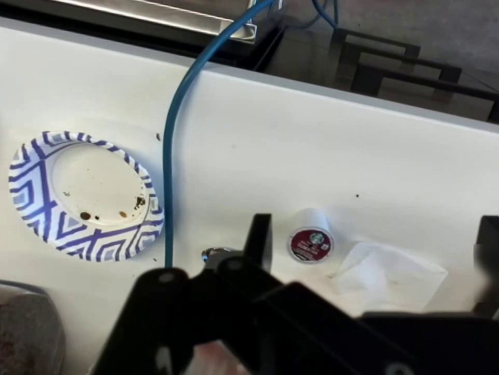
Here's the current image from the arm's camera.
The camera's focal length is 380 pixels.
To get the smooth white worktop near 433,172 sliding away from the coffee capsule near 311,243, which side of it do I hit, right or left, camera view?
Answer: left
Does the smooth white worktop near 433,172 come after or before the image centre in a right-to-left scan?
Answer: before
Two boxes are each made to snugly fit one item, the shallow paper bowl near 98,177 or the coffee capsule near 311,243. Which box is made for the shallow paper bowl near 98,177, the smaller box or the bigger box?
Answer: the bigger box
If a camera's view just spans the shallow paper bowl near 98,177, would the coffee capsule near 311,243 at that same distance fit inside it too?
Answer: yes
